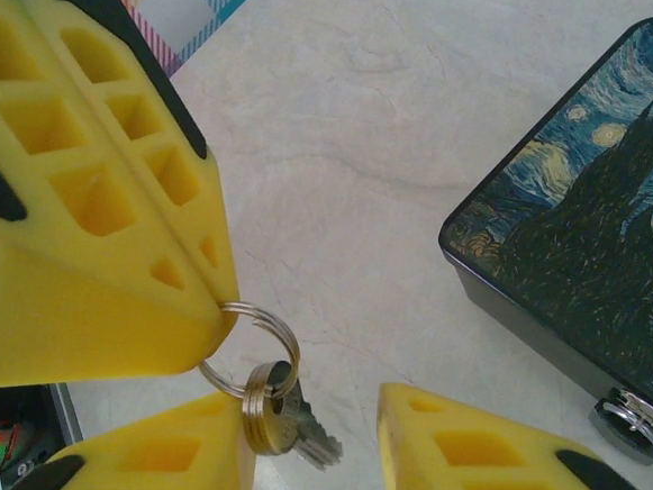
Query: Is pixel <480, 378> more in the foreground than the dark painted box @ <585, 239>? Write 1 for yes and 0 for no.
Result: 0
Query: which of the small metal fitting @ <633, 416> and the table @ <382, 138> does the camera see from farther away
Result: That's the table.
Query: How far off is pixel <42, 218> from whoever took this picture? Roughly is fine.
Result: About 2 in from the camera.
